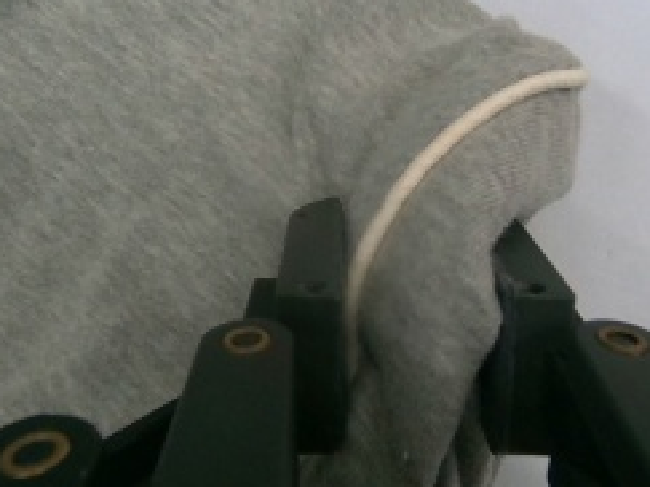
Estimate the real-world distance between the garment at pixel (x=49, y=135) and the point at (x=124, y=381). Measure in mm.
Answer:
It comes to 55 mm.
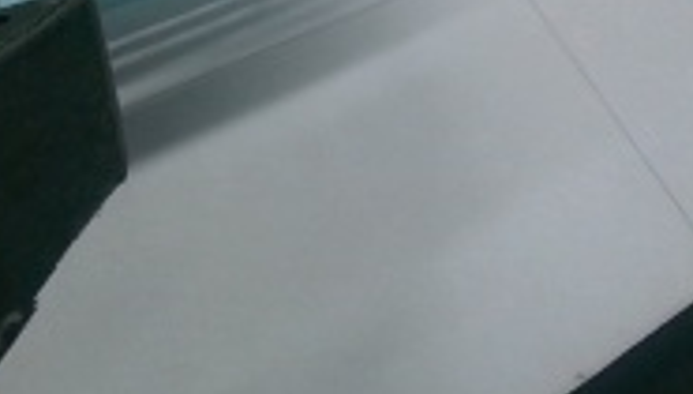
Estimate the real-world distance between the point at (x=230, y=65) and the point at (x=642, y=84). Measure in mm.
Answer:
It comes to 113 mm.
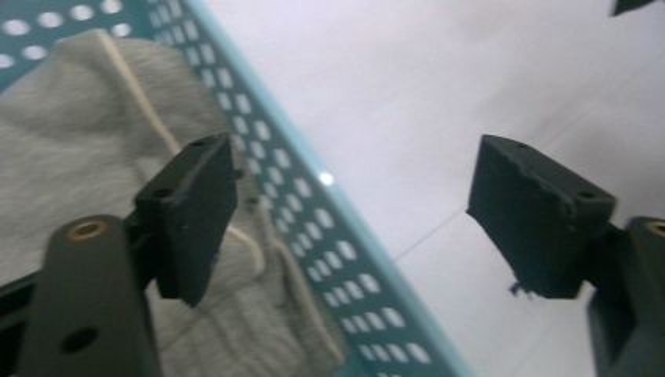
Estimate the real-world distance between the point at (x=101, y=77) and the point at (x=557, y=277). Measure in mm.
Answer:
It comes to 184 mm.
